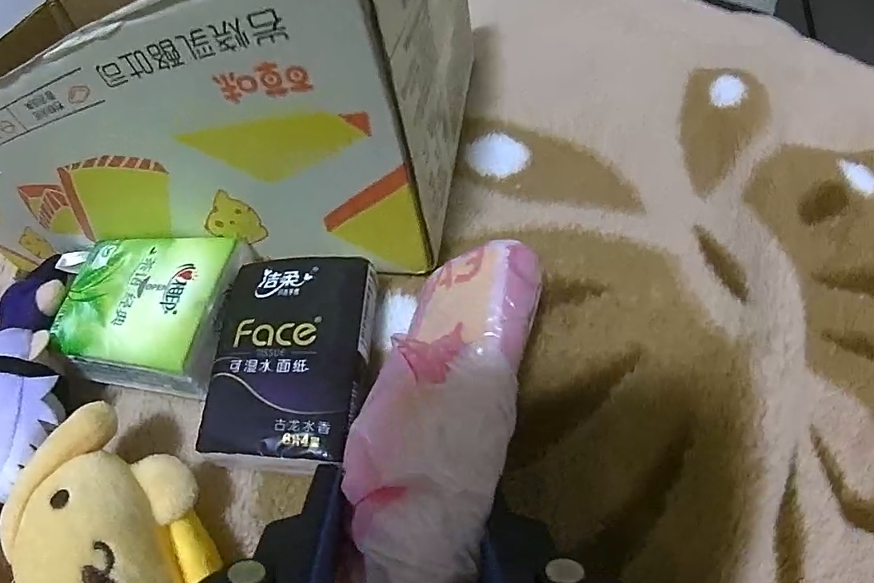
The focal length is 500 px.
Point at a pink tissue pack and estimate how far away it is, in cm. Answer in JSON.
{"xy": [447, 399], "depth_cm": 10.5}
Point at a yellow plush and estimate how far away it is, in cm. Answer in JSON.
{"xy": [102, 527], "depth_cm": 10.3}
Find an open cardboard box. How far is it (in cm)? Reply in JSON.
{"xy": [215, 141], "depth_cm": 11.7}
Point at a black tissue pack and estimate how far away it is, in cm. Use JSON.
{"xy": [287, 367], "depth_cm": 13.4}
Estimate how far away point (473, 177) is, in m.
0.183
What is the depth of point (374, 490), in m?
0.100
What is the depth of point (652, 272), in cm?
14.7
